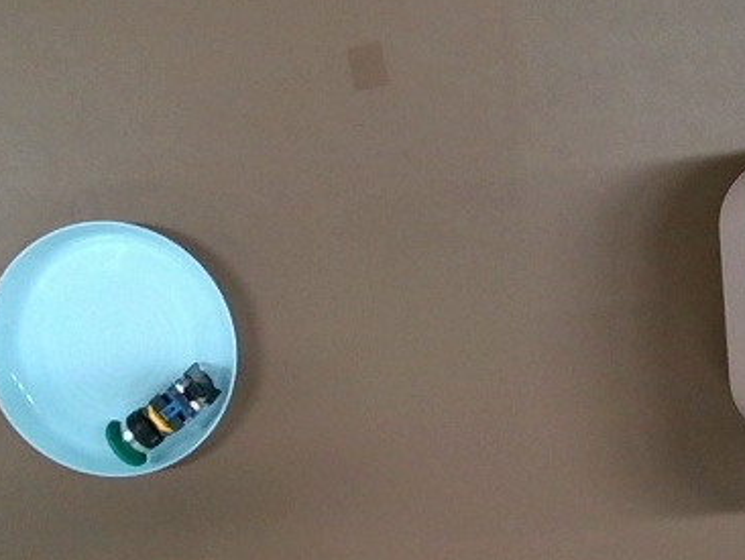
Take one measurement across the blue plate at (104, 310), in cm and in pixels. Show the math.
Real size ≈ 18.3 cm
Edge pixels: (108, 222), (108, 475)
Size in the image = 475 − 222 = 253 px
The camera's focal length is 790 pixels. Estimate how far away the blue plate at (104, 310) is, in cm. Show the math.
Depth = focal length × real size / size in the image = 790 × 18.3 / 253 = 57.1 cm
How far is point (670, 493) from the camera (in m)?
0.57
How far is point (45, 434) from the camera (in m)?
0.58
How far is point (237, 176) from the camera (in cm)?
56.0
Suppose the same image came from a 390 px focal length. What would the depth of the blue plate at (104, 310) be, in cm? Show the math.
Depth = focal length × real size / size in the image = 390 × 18.3 / 253 = 28.2 cm
